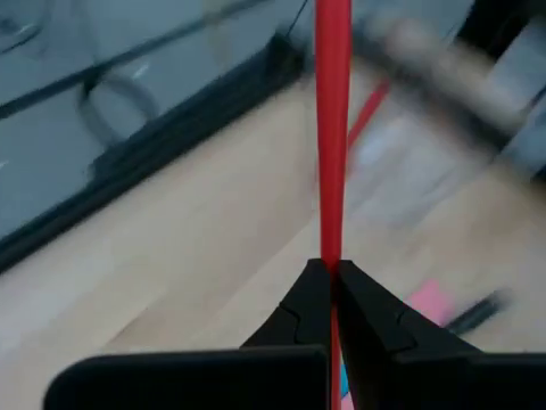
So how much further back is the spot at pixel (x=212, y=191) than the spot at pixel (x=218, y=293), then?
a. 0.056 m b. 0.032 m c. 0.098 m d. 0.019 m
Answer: a. 0.056 m
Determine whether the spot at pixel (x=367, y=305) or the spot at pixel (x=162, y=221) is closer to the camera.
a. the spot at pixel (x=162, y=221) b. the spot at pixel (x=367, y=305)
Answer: b. the spot at pixel (x=367, y=305)
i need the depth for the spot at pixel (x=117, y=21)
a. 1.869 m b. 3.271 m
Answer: a. 1.869 m
